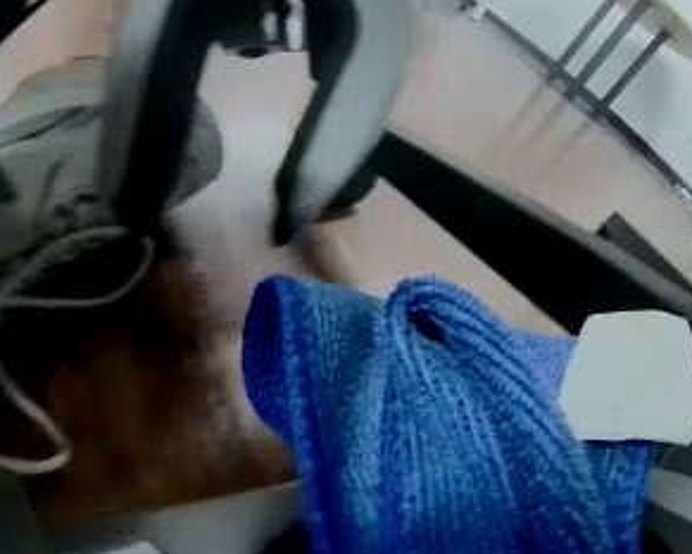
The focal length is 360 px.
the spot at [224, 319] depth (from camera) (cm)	25.5
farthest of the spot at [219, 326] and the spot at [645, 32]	spot at [645, 32]
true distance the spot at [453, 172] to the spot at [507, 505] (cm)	19.6
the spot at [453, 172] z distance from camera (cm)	21.3
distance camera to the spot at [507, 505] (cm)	5.5
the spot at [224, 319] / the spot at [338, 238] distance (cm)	12.0
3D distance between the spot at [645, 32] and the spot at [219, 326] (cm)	272.8
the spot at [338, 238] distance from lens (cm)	32.7
